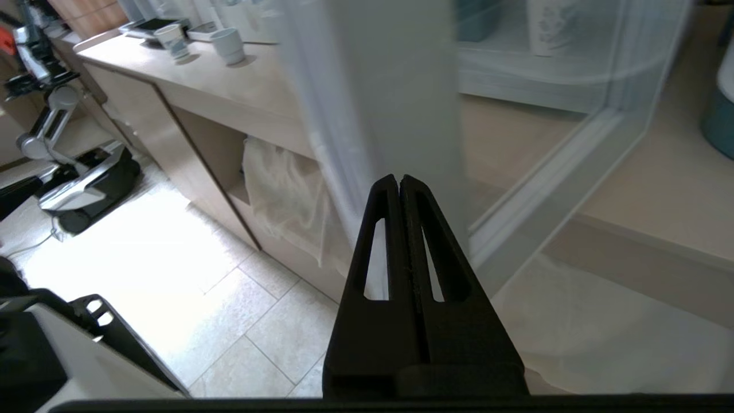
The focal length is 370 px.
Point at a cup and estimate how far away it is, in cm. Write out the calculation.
Location: (169, 35)
Endpoints: (165, 26), (179, 59)
Span in pixels = sqrt((179 - 165)**2 + (59 - 26)**2) = 36 px
Physical span ~ 10.2 cm
Depth = focal length * physical span / span in pixels = 370 * 10.2 / 36 = 104.8 cm
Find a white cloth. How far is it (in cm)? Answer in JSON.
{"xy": [291, 204], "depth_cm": 125.9}
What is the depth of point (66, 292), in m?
1.917
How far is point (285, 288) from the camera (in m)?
1.552
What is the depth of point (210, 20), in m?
1.310
